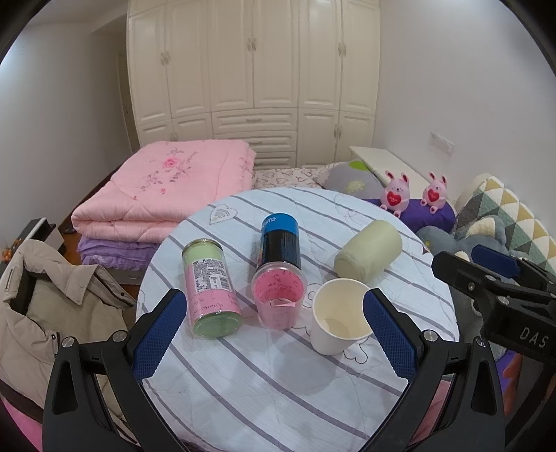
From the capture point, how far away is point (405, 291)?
294mm

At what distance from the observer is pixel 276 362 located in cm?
22.3

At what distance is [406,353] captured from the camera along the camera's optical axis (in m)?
0.06

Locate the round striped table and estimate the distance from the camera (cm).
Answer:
(278, 376), 20.9 cm

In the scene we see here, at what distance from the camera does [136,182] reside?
95.7cm

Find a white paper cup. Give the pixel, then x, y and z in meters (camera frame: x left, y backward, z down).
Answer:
[340,315], at (-0.087, -0.254, 0.113)

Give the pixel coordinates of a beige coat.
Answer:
(52,296)

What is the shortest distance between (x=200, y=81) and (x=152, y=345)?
6.653ft

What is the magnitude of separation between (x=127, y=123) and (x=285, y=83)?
2704 mm

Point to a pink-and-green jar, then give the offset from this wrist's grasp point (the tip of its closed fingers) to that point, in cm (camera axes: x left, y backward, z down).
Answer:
(210, 287), offset (7.4, -10.9, 3.4)

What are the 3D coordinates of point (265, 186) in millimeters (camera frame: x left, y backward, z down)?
(55, -1437, -283)

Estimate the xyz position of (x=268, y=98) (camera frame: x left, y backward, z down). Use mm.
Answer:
(47, -1640, -1147)

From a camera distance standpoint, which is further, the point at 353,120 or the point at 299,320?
the point at 353,120

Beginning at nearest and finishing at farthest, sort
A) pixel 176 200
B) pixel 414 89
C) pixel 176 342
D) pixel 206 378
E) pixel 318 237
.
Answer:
pixel 206 378
pixel 176 342
pixel 318 237
pixel 176 200
pixel 414 89

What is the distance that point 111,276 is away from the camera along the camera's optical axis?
0.50 metres

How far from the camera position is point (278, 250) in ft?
0.97

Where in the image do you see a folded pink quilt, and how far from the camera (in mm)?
(163,188), 893 mm

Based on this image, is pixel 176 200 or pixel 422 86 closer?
pixel 176 200

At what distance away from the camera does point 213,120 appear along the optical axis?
1.72m

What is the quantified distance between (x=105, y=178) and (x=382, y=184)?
3271 mm

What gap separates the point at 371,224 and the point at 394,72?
183.1cm

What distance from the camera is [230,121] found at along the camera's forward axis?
174.5cm

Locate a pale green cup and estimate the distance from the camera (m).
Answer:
[369, 255], 0.285 m
